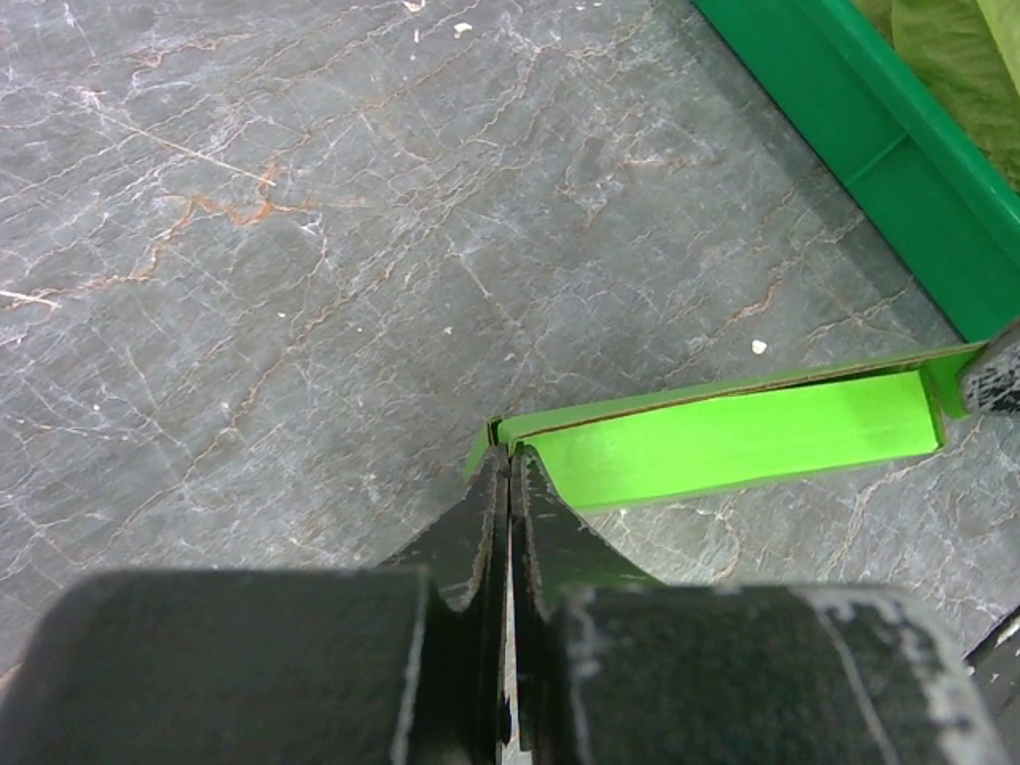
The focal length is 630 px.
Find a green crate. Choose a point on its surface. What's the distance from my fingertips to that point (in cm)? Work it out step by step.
Where the fingertips would meet: at (509, 466), depth ~ 14.9 cm
Green crate: at (901, 155), depth ~ 27.1 cm
Ahead = object depth - fingertip depth = 27.1 - 14.9 = 12.2 cm
Right of the fingertips ~ 17.0 cm
Down from the fingertips ~ -12.0 cm
Total distance = sqrt(ahead**2 + right**2 + down**2) = sqrt(12.2**2 + 17.0**2 + (-12.0)**2) = 24.1 cm
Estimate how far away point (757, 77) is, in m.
0.320
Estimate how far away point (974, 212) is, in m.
0.252
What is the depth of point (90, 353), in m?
0.217
